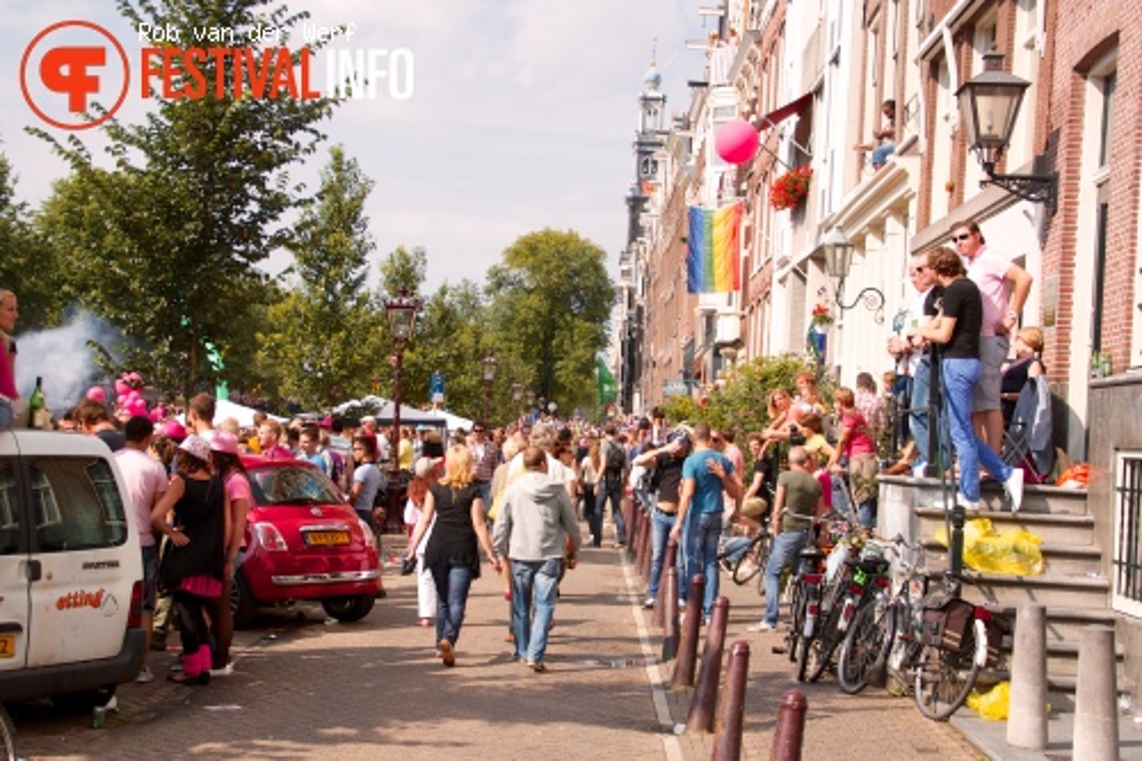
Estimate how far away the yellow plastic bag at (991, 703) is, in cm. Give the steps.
Opposite edges: (967, 701), (1009, 701)
Actual span ≈ 26.4 cm
Apparent span = 1009 - 967 = 42 px
Focal length ≈ 1520 px
Distance from the camera = focal length · actual span / apparent span = 1520 · 26.4 / 42 = 955.4 cm
